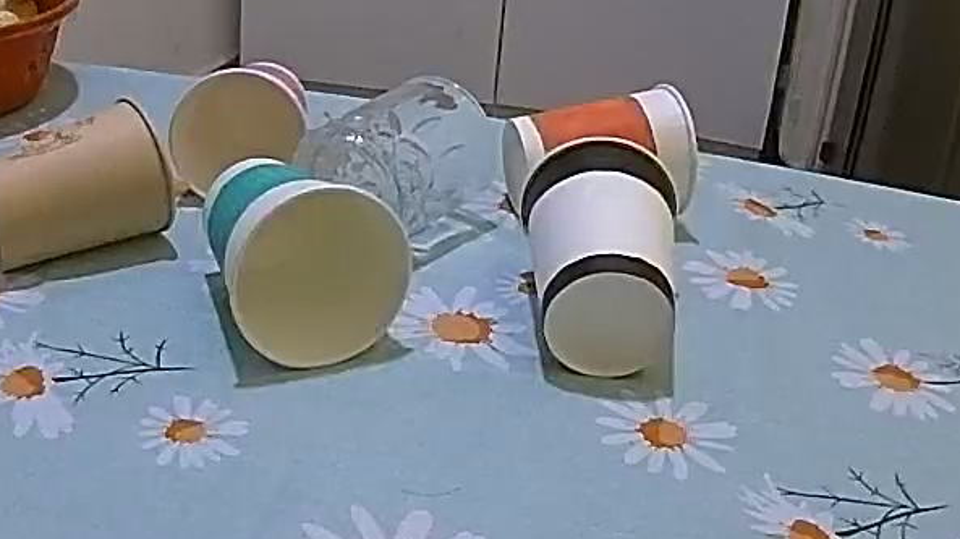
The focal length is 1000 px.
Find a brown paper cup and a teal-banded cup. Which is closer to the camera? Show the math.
Brown paper cup: pixel (99, 190), depth ≈ 45.0 cm
Teal-banded cup: pixel (316, 263), depth ≈ 38.6 cm
Depths: 38.6 < 45.0
Closer: teal-banded cup
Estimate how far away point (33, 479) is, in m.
0.333
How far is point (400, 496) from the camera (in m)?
0.340
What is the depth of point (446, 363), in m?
0.411
